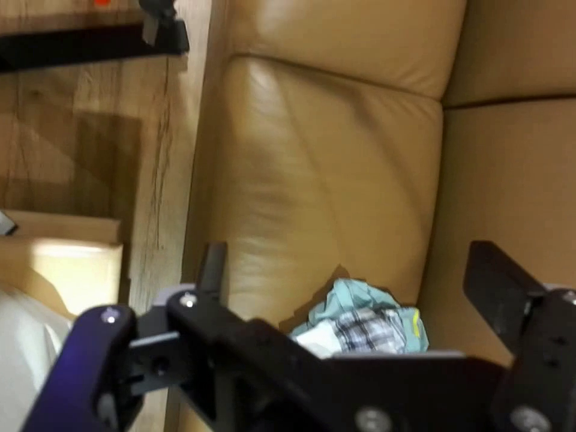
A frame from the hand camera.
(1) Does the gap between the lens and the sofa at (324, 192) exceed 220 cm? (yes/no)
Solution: no
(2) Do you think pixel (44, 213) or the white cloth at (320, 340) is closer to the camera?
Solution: the white cloth at (320, 340)
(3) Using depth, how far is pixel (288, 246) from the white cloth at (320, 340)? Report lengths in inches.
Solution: It comes to 7.3 in.
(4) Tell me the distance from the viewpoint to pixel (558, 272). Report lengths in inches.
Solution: Somewhere near 31.3 in.
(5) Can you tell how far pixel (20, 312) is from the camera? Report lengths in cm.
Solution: It's about 65.0 cm away.
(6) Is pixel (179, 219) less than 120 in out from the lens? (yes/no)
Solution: yes
